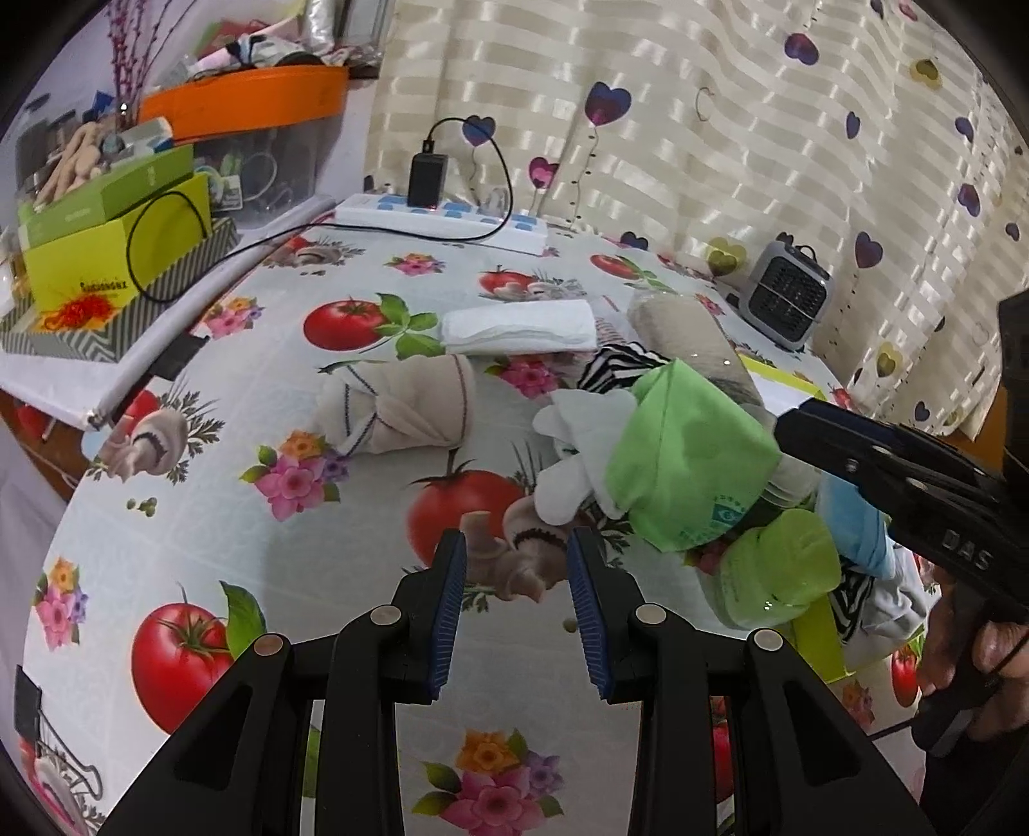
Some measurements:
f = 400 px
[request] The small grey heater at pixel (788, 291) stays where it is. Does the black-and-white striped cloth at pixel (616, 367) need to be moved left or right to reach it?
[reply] right
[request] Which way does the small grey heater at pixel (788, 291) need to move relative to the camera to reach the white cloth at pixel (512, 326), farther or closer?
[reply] closer
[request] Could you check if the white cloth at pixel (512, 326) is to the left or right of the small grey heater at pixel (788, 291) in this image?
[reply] left
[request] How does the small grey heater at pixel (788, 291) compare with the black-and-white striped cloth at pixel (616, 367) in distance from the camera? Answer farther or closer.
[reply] farther
